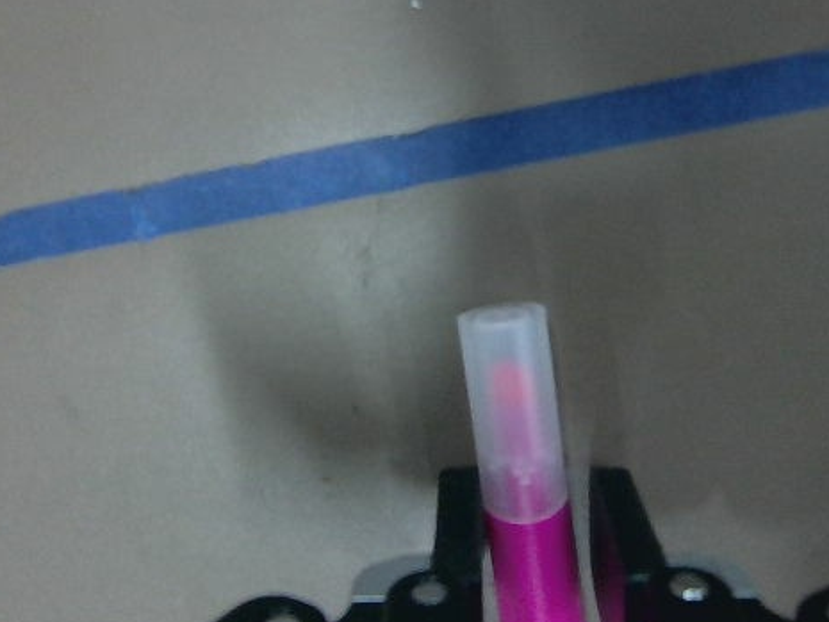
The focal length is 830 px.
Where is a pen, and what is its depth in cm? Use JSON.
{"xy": [507, 353], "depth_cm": 14.9}
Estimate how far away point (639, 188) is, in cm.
15.3
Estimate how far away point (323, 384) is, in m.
0.164
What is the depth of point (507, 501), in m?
0.147
